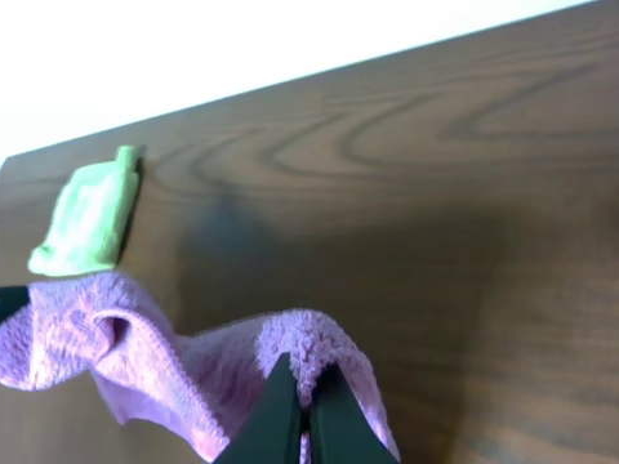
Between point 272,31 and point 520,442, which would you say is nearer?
point 520,442

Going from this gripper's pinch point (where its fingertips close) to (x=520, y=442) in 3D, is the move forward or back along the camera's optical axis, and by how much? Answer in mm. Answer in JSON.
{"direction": "forward", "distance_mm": 148}

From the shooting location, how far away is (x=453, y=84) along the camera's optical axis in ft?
1.19

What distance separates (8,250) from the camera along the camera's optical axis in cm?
66.6

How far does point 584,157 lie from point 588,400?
156 millimetres

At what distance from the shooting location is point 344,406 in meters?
0.07

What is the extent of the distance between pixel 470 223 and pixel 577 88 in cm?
12.6

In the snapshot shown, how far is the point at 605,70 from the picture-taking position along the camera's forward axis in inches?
11.85

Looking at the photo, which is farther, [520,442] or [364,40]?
[364,40]

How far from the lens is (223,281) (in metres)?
0.40

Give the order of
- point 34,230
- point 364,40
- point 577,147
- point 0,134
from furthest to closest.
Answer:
point 0,134
point 34,230
point 364,40
point 577,147

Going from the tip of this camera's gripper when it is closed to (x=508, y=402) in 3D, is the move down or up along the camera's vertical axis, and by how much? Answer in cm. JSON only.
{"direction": "down", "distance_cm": 6.9}

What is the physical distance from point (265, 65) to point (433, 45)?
0.646 feet

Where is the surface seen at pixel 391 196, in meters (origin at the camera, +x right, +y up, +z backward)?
(0.068, 0.029, -0.349)

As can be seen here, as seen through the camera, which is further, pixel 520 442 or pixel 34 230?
pixel 34 230

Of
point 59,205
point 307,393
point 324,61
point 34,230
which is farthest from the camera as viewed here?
point 34,230

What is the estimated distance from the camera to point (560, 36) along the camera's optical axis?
0.33 meters

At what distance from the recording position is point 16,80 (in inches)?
23.99

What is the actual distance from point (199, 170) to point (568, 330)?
39.5 centimetres

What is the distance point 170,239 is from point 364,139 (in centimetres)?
24.1

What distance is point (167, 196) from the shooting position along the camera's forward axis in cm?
50.5

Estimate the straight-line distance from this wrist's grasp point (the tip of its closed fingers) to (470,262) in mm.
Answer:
233

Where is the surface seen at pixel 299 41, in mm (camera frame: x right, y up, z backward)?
(-11, 205, -448)

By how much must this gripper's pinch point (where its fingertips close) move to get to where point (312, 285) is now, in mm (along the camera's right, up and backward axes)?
(5, -11, -258)

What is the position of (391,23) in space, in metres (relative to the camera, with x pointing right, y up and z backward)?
(0.078, 0.200, -0.401)

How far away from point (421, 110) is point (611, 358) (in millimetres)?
233

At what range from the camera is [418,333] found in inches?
11.63
